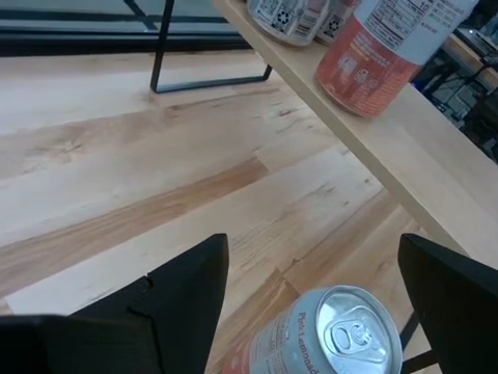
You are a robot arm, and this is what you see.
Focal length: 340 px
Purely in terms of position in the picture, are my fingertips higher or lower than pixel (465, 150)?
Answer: lower
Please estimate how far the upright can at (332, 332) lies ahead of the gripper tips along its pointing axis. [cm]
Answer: 3.4
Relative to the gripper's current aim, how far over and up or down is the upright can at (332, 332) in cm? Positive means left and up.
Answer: (-1.4, -6.8)
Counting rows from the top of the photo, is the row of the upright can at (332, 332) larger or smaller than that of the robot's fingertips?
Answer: larger
